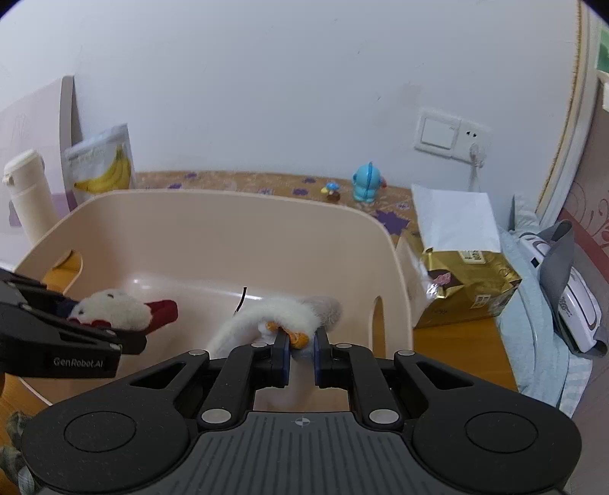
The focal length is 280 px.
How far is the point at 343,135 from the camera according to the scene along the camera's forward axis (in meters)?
0.51

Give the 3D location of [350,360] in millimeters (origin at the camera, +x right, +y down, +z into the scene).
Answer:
(16, 30, 88)

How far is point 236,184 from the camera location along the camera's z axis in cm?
51.7

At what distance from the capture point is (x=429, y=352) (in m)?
0.26

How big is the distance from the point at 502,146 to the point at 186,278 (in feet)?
2.16

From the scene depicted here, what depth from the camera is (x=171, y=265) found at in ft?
0.96

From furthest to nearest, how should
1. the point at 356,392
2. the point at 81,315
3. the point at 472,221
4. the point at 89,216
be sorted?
the point at 472,221, the point at 89,216, the point at 81,315, the point at 356,392

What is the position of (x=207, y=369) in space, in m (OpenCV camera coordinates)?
(-0.030, 0.032, 0.083)

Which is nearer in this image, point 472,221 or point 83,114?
point 472,221

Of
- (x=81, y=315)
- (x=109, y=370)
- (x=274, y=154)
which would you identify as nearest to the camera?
(x=109, y=370)

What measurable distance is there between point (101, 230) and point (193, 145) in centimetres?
36.0

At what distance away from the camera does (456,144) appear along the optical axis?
48.5 cm

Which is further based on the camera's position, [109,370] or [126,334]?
[126,334]

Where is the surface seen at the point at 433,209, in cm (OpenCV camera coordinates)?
(15.0, -6.7, 29.8)

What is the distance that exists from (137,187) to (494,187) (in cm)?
75.7

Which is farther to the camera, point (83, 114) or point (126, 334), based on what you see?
point (83, 114)

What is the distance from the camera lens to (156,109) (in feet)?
1.56

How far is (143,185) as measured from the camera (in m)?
0.52

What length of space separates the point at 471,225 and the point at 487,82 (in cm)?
37.3

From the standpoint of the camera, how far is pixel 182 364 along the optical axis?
0.08 meters

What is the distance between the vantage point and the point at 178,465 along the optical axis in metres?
0.04

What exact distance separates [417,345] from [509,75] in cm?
57.1

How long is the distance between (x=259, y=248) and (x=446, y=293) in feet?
0.60
